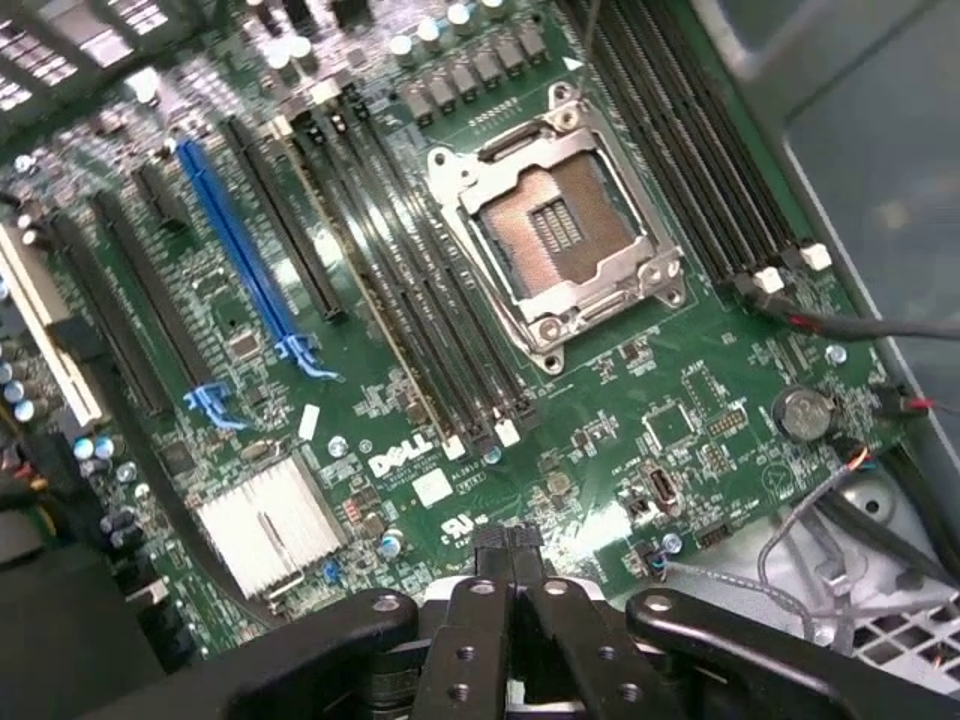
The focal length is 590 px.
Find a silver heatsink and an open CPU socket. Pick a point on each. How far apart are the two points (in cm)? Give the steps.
Silver heatsink: pixel (270, 516), depth ≈ 23.2 cm
Open CPU socket: pixel (558, 234), depth ≈ 23.9 cm
Difference in the image plane ≈ 16.0 cm
Depth difference = 23.9 - 23.2 = 0.7 cm
Distance = sqrt(difference in the image plane^2 + depth difference^2) = sqrt(16.0^2 + 0.7^2) = 16.0 cm
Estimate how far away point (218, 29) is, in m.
0.243
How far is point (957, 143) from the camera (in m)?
0.168
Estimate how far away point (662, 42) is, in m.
0.239
